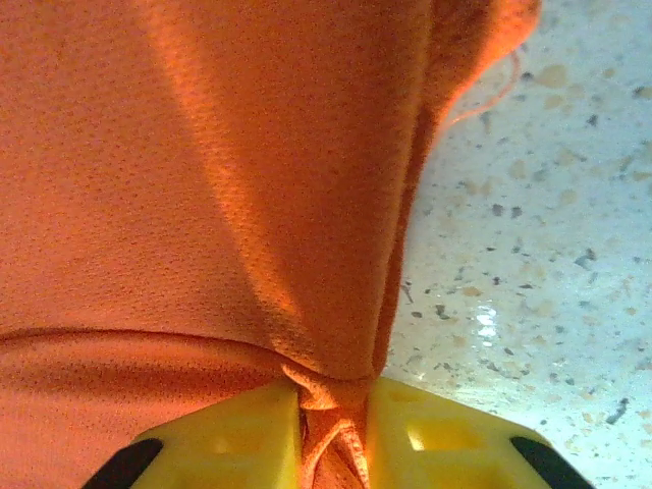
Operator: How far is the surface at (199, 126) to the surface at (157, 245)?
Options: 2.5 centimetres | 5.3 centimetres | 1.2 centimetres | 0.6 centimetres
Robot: 2.5 centimetres
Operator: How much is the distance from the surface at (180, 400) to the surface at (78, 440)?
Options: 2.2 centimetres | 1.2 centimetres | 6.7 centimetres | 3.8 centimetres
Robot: 3.8 centimetres
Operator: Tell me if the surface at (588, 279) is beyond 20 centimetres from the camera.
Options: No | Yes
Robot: No
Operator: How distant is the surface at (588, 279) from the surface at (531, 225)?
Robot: 1.6 centimetres
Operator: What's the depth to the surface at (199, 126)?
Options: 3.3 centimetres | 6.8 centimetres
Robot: 6.8 centimetres
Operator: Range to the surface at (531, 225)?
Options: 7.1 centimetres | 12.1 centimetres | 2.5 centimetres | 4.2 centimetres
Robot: 7.1 centimetres
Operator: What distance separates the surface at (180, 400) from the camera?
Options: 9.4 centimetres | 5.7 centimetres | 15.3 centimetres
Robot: 9.4 centimetres
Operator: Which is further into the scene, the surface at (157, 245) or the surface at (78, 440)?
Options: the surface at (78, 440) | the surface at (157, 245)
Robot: the surface at (78, 440)
